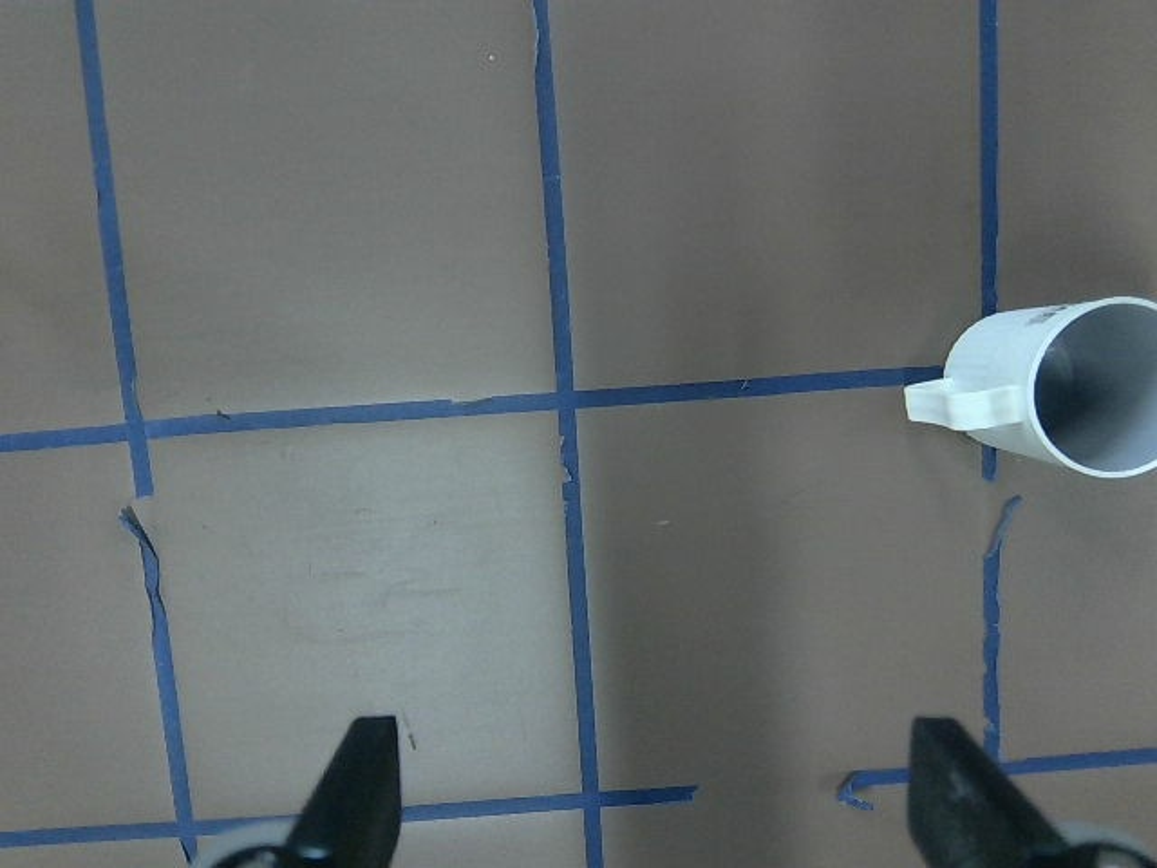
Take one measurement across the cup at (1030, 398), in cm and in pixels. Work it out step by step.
True span ≈ 7.3 cm
Edges: (1030, 310), (1030, 456)
Span in the image = 456 − 310 = 146 px
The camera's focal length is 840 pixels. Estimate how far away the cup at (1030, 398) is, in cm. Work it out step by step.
Distance from the camera = focal length × true span ÷ span in the image = 840 × 7.3 ÷ 146 = 42.0 cm
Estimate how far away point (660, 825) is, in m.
0.503
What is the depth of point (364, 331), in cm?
46.5
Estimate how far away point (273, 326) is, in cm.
46.4
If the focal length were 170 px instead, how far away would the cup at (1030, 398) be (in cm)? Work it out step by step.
Distance from the camera = focal length × true span ÷ span in the image = 170 × 7.3 ÷ 146 = 8.5 cm
